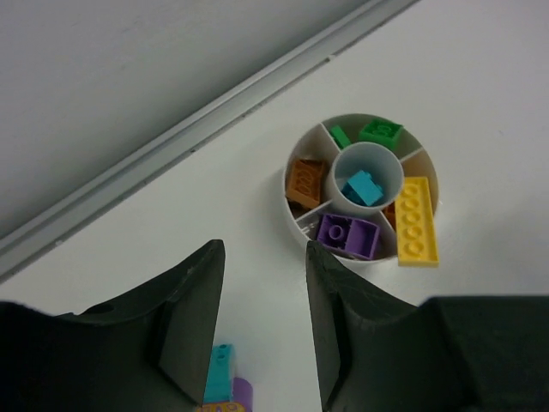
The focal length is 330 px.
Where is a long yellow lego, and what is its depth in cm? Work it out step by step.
Pixel: (417, 221)
Endpoints: (396, 223), (433, 220)
Apparent span = √((433 − 396)² + (223 − 220)²) = 37 px
Physical span ≈ 3.3 cm
Depth = focal length × physical span ÷ apparent span = 330 × 3.3 ÷ 37 = 29.4 cm
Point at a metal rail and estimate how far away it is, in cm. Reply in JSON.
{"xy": [214, 111], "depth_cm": 46.3}
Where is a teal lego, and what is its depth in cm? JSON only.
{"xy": [363, 188], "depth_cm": 30.9}
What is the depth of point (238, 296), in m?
0.38
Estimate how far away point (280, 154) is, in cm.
42.2
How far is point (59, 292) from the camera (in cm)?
38.1
